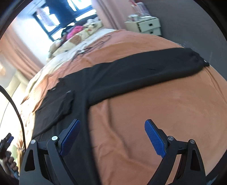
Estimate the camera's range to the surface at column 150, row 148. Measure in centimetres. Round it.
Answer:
approx. 14 centimetres
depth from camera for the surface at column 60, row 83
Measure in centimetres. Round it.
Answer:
approx. 45 centimetres
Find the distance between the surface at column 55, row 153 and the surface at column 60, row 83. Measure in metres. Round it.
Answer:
approx. 0.49 metres
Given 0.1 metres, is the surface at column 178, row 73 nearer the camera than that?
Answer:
nope
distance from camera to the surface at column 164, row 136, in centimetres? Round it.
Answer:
approx. 7 centimetres
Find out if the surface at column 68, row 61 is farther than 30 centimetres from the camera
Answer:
yep
